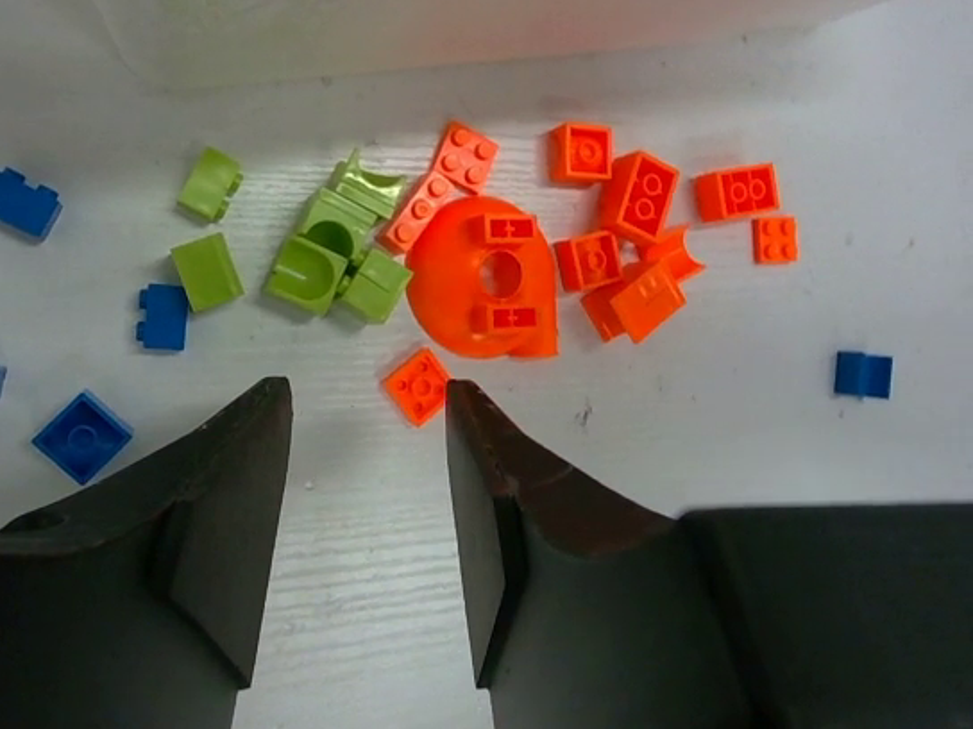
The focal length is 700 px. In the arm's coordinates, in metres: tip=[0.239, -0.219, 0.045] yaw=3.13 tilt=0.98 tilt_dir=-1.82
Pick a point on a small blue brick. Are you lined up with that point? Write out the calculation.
Small blue brick: at (84, 436)
Where the gripper would land if lowered vertically: (331, 384)
Error right in the picture ≈ -0.061 m
Error up in the picture ≈ -0.010 m
Picture right, in the arm's axes = (cos(yaw), sin(yaw)) = (cos(3.13), sin(3.13)) = (-1.000, 0.012)
Picture up, in the arm's axes = (-sin(yaw), cos(yaw)) = (-0.012, -1.000)
Move = error right × picture right + error up × picture up = -0.061 × (-1.000, 0.012) + (-0.010) × (-0.012, -1.000) = (0.061, 0.009) m
Target = tip + move = (0.239, -0.219) + (0.061, 0.009) = (0.300, -0.210) m
Distance to move = √(0.061² + 0.009²) = 0.062 m
Lined up (within 0.02 m)? 0.062 ≥ 0.02, so no
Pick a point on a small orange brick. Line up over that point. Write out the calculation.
Small orange brick: at (777, 234)
Where the gripper would land if lowered vertically: (331, 384)
Error right in the picture ≈ 0.155 m
Error up in the picture ≈ 0.048 m
Picture right, in the arm's axes = (cos(yaw), sin(yaw)) = (cos(3.13), sin(3.13)) = (-1.000, 0.012)
Picture up, in the arm's axes = (-sin(yaw), cos(yaw)) = (-0.012, -1.000)
Move = error right × picture right + error up × picture up = 0.155 × (-1.000, 0.012) + 0.048 × (-0.012, -1.000) = (-0.156, -0.046) m
Target = tip + move = (0.239, -0.219) + (-0.156, -0.046) = (0.083, -0.265) m
Distance to move = √((-0.156)² + (-0.046)²) = 0.163 m
Lined up before the move (within 0.02 m)? 0.163 ≥ 0.02, so no
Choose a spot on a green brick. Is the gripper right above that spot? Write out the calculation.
Green brick: at (204, 261)
Where the gripper would land if lowered vertically: (331, 384)
Error right in the picture ≈ -0.034 m
Error up in the picture ≈ 0.031 m
Picture right, in the arm's axes = (cos(yaw), sin(yaw)) = (cos(3.13), sin(3.13)) = (-1.000, 0.012)
Picture up, in the arm's axes = (-sin(yaw), cos(yaw)) = (-0.012, -1.000)
Move = error right × picture right + error up × picture up = -0.034 × (-1.000, 0.012) + 0.031 × (-0.012, -1.000) = (0.034, -0.031) m
Target = tip + move = (0.239, -0.219) + (0.034, -0.031) = (0.273, -0.250) m
Distance to move = √(0.034² + (-0.031)²) = 0.046 m
Lined up (within 0.02 m)? 0.046 ≥ 0.02, so no
